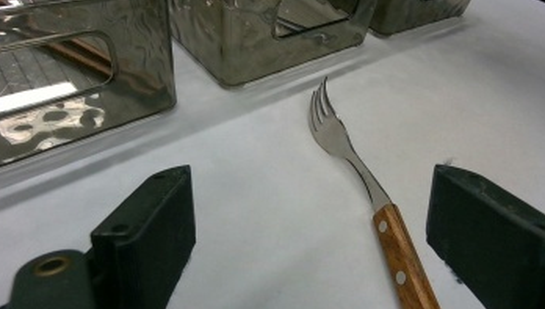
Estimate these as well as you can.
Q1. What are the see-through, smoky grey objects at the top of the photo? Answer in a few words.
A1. Clear plastic bins

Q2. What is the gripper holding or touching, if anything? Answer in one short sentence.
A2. The gripper is not holding anything.

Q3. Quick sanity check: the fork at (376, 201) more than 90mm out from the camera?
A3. yes

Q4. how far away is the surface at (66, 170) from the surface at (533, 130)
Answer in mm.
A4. 317mm

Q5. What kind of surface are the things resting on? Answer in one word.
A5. Table

